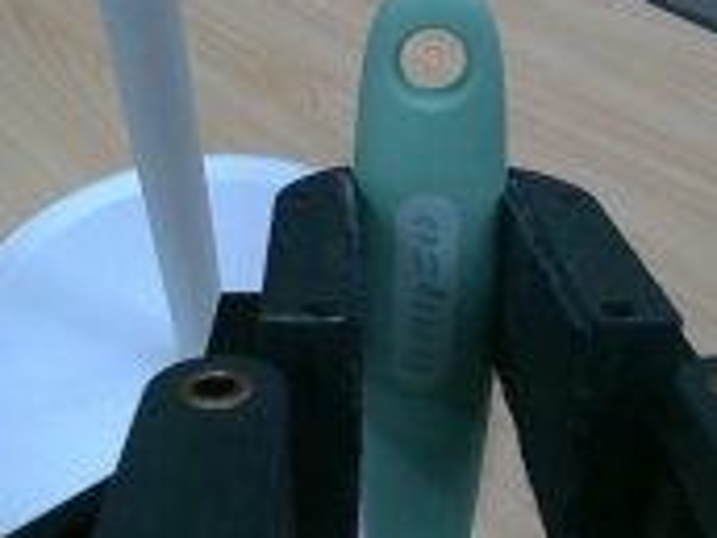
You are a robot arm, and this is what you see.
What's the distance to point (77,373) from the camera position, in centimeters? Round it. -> 33 cm from the camera.
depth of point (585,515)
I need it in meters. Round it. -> Somewhere near 0.08 m.
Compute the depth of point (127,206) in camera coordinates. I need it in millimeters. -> Around 382 mm.
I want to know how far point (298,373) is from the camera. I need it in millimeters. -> Depth: 77 mm.
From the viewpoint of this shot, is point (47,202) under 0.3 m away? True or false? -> False.
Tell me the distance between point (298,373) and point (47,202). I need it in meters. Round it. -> approx 0.35 m
